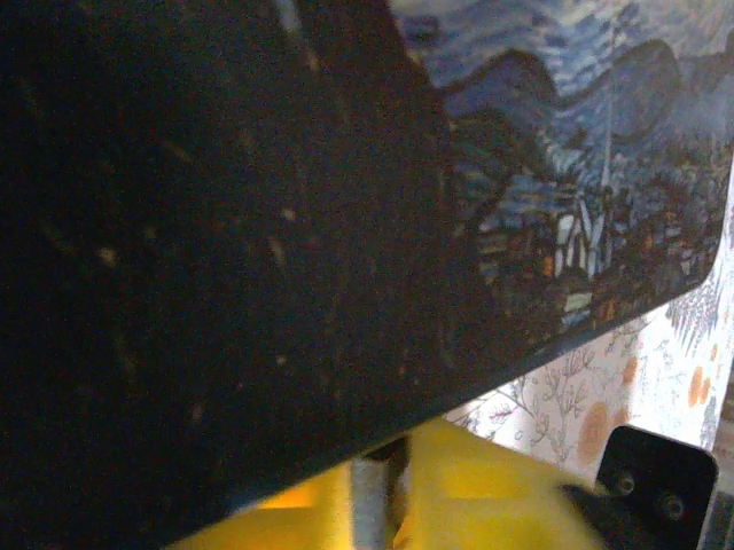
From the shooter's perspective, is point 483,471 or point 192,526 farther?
point 483,471

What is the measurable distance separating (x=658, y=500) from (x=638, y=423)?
195 mm

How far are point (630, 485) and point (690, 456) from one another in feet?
0.077

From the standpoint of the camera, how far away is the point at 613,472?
0.549 feet

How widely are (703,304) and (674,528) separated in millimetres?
321

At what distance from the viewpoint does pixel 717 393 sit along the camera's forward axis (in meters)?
0.469

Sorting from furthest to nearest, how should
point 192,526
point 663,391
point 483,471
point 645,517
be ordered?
point 663,391
point 645,517
point 483,471
point 192,526

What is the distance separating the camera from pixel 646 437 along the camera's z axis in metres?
0.162

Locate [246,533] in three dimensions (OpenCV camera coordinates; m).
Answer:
(-0.016, 0.034, 0.058)

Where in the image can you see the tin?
[551,172]

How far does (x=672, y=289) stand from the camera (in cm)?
9.6

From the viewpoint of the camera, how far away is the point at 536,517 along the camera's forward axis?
0.187 feet

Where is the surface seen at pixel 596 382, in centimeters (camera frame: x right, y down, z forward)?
(13.3, 6.3, 26.1)

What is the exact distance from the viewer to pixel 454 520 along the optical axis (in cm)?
5.8

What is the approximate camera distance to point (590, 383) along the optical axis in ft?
0.834

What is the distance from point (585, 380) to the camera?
0.250 metres

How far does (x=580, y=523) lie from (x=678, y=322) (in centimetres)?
36.7

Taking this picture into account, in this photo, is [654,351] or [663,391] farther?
[663,391]
